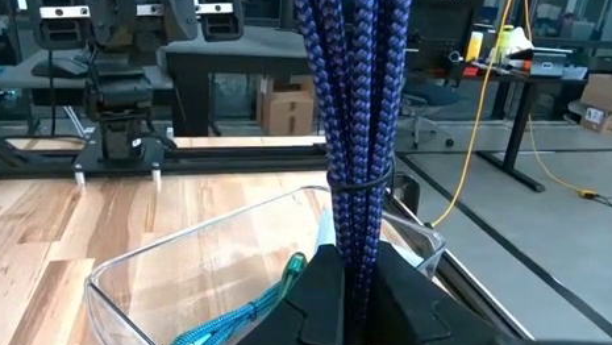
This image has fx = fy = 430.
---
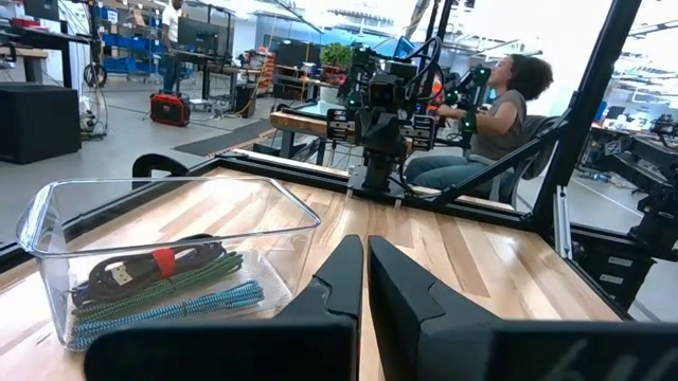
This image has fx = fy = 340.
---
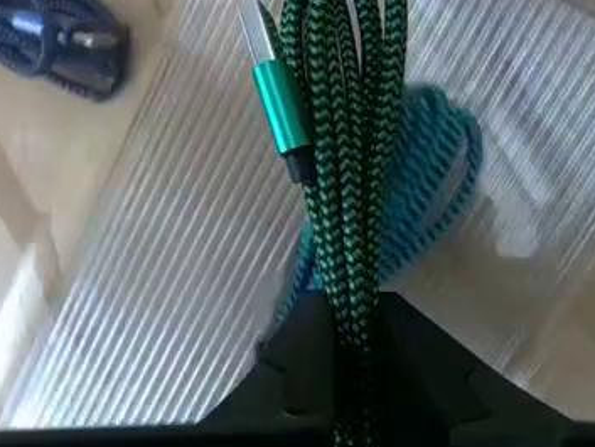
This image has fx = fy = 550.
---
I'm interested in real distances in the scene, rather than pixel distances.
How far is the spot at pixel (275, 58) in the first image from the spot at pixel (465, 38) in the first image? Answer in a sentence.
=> From the spot at pixel (275, 58) in the first image to the spot at pixel (465, 38) in the first image it is 1.67 m.
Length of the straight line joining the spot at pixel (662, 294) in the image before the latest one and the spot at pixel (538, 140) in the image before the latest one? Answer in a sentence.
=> The vector from the spot at pixel (662, 294) in the image before the latest one to the spot at pixel (538, 140) in the image before the latest one has a length of 2.78 m.
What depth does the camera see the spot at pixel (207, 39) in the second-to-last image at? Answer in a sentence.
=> The camera sees the spot at pixel (207, 39) in the second-to-last image at a depth of 4.97 m.
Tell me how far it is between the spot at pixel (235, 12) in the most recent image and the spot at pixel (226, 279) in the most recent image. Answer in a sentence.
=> The distance from the spot at pixel (235, 12) in the most recent image to the spot at pixel (226, 279) in the most recent image is 0.07 m.
